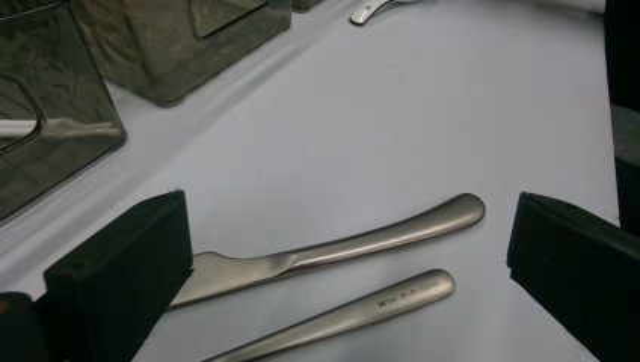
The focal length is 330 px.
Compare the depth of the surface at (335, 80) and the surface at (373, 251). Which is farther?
The surface at (335, 80)
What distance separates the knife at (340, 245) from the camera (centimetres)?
15.0 centimeters
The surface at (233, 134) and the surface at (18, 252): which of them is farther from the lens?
The surface at (233, 134)
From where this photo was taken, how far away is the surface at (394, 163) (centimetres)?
19.0 centimeters
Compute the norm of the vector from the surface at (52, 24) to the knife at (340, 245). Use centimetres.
15.2 centimeters
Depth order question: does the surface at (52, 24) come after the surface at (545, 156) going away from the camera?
No
